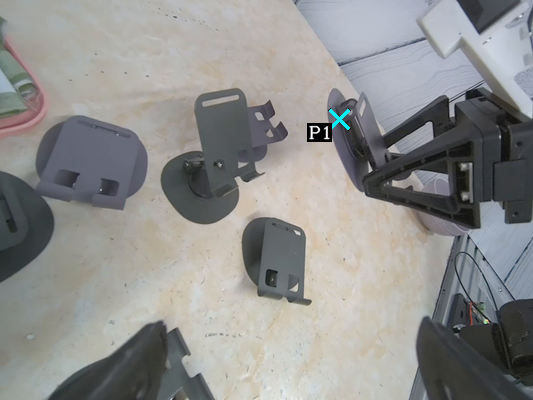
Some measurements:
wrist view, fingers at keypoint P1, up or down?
up

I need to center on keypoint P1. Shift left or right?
right

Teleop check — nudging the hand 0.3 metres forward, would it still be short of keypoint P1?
no

